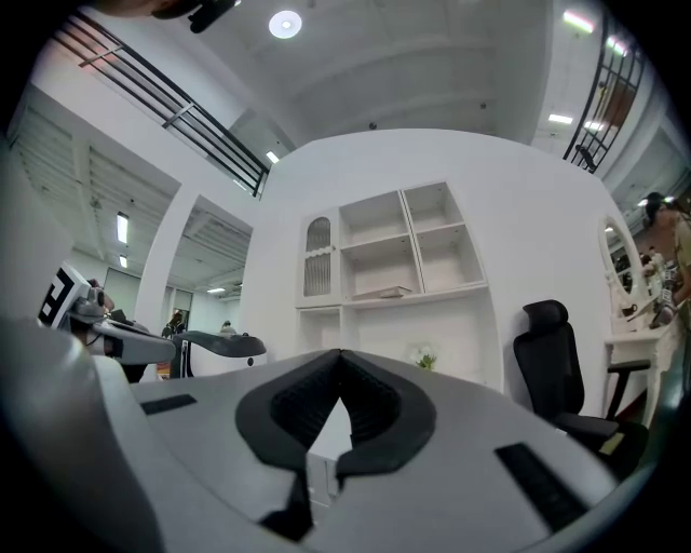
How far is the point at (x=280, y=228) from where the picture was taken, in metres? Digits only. 1.639
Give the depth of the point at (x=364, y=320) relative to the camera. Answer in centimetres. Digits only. 101.2
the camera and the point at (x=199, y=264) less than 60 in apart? No
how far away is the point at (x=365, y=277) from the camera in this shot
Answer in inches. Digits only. 42.7
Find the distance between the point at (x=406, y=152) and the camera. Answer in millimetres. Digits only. 1258
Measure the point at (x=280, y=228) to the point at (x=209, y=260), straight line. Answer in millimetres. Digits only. 2984
